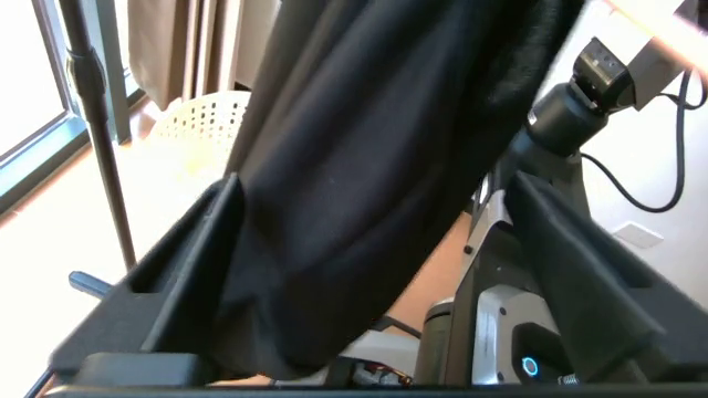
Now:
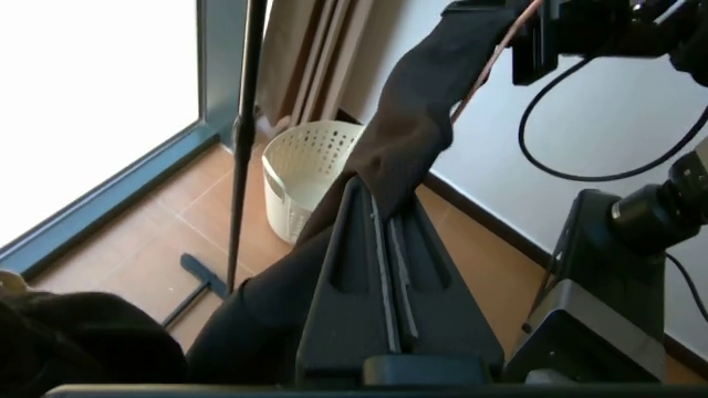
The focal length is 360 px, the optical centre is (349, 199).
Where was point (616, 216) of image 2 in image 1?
[533, 121]
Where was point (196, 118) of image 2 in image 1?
[62, 110]
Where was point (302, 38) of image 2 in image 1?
out of view
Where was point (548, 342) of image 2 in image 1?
[493, 258]
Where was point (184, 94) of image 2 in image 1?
[35, 81]
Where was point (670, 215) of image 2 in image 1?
[586, 108]
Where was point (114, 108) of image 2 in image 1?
out of view
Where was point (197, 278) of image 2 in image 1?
[96, 295]
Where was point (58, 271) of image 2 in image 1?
out of view
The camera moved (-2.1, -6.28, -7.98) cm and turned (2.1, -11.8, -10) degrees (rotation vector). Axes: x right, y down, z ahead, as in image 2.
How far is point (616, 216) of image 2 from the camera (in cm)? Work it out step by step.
Match in image 1: (533, 121)
Lens distortion: small
With the camera's turn undone = (533, 121) rotated by (-2.1, 11.8, 10) degrees = (649, 169)
Disparity in y = 169 − 216 = -47 px
Pixels from centre = 169 − 199 = -30 px
Depth = (focal length × move down − pixels from centre × move ahead) / disparity = (360 × (-6.28) − (-30) × (-7.98)) / (-47) = (-2260.8 − 239.4) / (-47) = -2500.2 / (-47) = 53.2 cm
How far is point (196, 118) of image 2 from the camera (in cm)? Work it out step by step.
Match in image 1: (62, 110)
Lens distortion: small
With the camera's turn undone = (62, 110) rotated by (-2.1, 11.8, 10) degrees = (184, 97)
Disparity in y = 97 − 118 = -21 px
Pixels from centre = 97 − 199 = -102 px
Depth = (focal length × move down − pixels from centre × move ahead) / disparity = (360 × (-6.28) − (-102) × (-7.98)) / (-21) = (-2260.8 − 813.96) / (-21) = -3074.76 / (-21) = 146.4 cm
